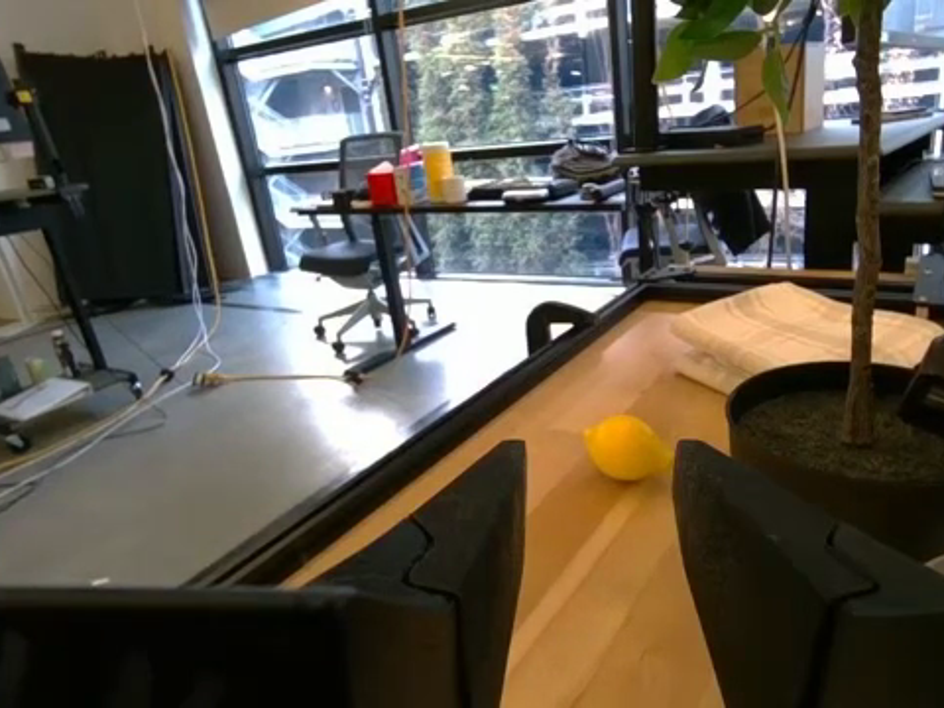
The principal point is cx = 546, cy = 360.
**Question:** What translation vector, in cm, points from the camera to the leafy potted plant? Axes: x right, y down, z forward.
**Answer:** (13.9, 4.8, 24.2)

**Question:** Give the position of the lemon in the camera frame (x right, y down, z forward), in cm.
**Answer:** (5.5, 6.1, 41.9)

